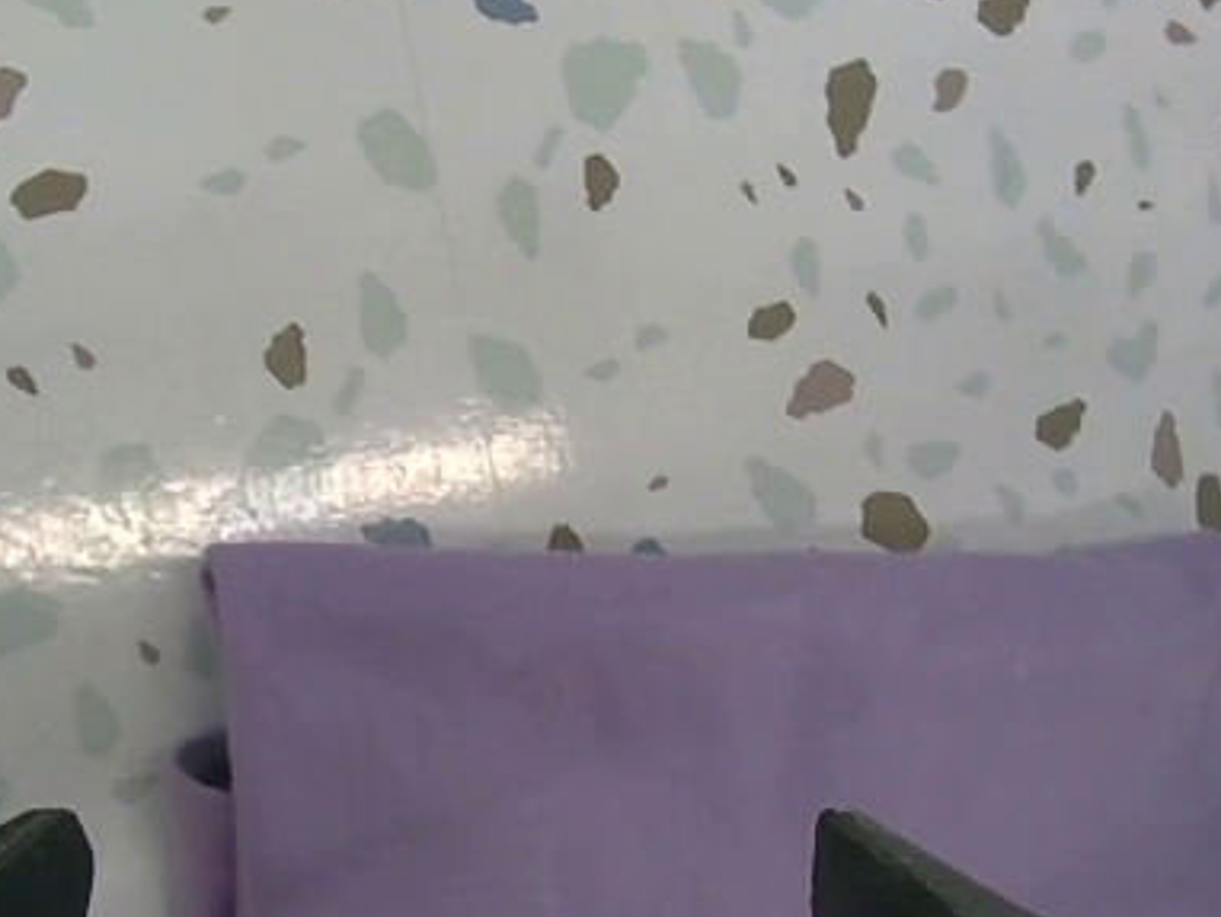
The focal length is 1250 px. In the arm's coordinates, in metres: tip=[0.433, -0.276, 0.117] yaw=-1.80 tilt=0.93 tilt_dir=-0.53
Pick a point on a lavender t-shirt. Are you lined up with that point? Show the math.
Lavender t-shirt: at (717, 909)
Going straight down, the gripper lands at: (274, 772)
Gap right in the image: about 0.097 m
Gap up in the image: about -0.032 m
Image right, in the arm's axes = (cos(yaw), sin(yaw)) = (cos(-1.80), sin(-1.80)) = (-0.227, -0.974)
Image up, in the arm's axes = (-sin(yaw), cos(yaw)) = (0.974, -0.227)
Move = gap right * image right + gap up * image up = 0.097 * (-0.227, -0.974) + (-0.032) * (0.974, -0.227) = (-0.053, -0.087) m
Goal = tip + move = (0.433, -0.276) + (-0.053, -0.087) = (0.380, -0.363) m
Length of the move = sqrt((-0.053)^2 + (-0.087)^2) = 0.102 m
Lined up (within 0.02 m)? 0.102 >= 0.02, so no
